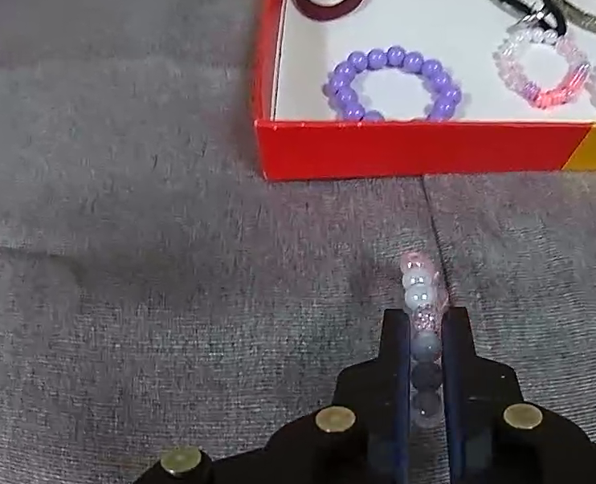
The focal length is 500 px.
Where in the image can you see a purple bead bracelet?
(394, 83)

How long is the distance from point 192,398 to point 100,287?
51 mm

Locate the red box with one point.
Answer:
[523,152]

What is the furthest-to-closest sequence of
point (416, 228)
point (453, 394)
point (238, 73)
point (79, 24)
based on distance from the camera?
1. point (79, 24)
2. point (238, 73)
3. point (416, 228)
4. point (453, 394)

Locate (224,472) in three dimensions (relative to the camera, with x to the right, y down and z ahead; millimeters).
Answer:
(-15, 40, 80)

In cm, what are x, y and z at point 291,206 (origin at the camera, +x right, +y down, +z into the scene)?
(-0.2, -1.3, 17.7)

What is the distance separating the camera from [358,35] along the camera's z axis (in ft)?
0.751

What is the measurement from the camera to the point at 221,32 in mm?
242

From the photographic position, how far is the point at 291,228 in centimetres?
17.2

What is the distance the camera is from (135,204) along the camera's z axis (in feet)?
0.592

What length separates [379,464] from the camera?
7.8 centimetres

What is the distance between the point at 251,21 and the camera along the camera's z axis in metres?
0.247

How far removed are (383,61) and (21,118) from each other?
0.589 feet

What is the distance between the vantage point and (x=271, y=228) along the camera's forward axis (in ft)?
0.567

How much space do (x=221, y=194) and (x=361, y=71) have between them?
0.288 ft

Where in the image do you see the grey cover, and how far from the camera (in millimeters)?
(57,288), 161 millimeters

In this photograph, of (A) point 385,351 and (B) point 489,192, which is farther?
(B) point 489,192

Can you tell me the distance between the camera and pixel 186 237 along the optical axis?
171 mm

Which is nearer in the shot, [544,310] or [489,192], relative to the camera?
[544,310]

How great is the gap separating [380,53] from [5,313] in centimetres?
19.0
